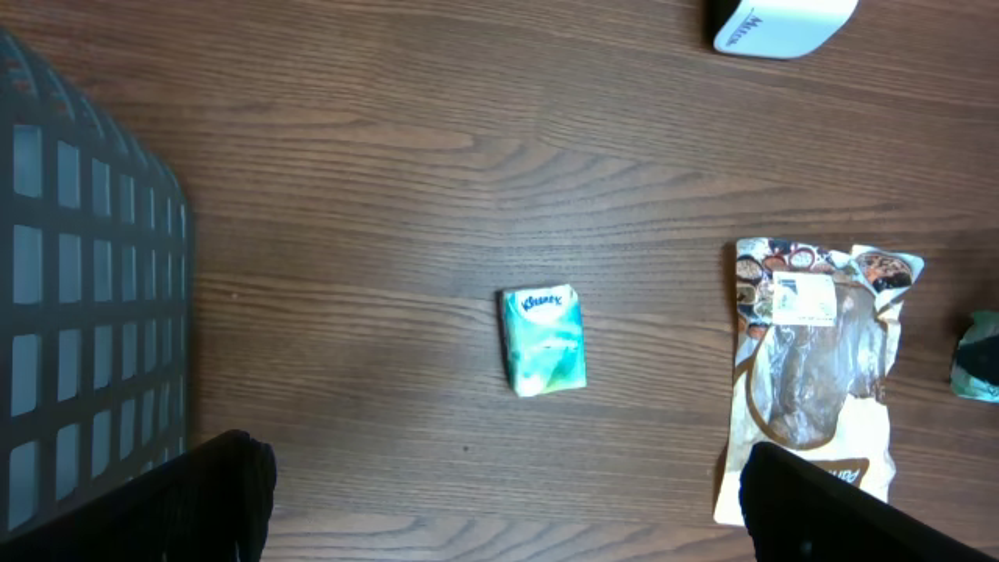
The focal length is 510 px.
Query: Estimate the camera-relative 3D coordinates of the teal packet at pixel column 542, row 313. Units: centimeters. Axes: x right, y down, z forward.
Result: (2.8, 2.2, 35.8)
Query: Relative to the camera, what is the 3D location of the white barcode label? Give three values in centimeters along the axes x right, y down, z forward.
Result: (24.5, 0.6, 41.1)
